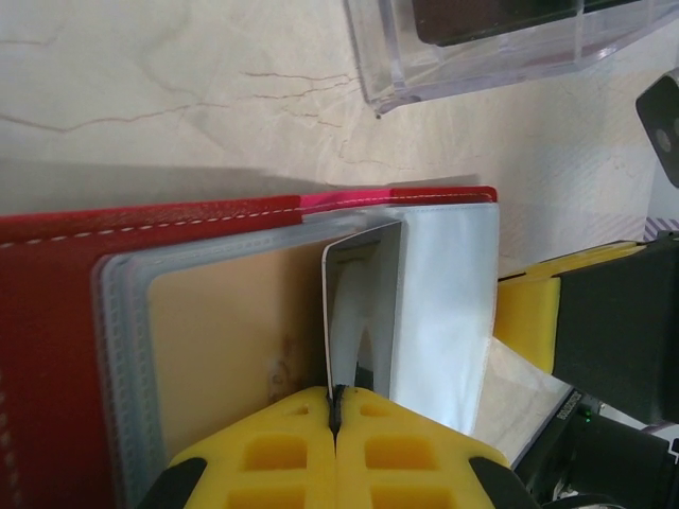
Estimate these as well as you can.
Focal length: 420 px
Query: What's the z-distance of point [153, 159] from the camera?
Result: Approximately 7.4 centimetres.
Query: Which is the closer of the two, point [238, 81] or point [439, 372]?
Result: Point [238, 81] sits closer.
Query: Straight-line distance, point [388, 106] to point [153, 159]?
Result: That's roughly 6.8 centimetres.
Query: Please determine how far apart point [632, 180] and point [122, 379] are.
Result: About 44.2 centimetres apart.
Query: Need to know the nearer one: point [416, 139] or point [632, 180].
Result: It's point [416, 139].
